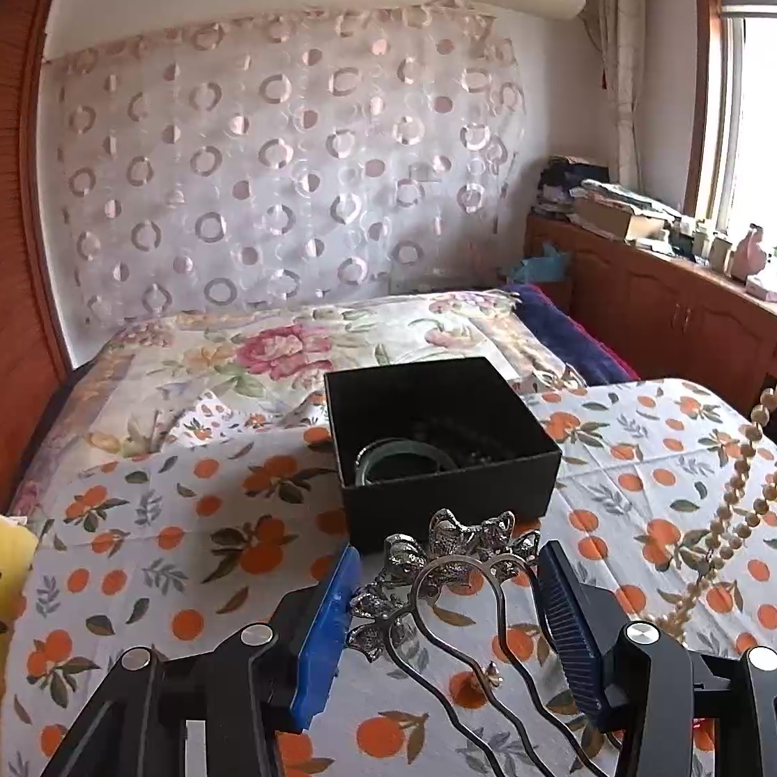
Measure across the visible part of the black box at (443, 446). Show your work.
Physical size ~ 14.1 cm
Endpoints: (338, 464), (543, 430)
Size in pixels = sqrt((543 - 338)**2 + (464 - 430)**2) = 208 px
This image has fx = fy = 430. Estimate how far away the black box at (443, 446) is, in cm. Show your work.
Depth = focal length * physical size / size in pixels = 430 * 14.1 / 208 = 29.1 cm
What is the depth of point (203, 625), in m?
0.20
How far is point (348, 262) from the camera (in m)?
1.91
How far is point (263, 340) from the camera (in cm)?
109.1
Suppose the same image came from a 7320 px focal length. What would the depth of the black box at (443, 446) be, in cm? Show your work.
Depth = focal length * physical size / size in pixels = 7320 * 14.1 / 208 = 496.2 cm
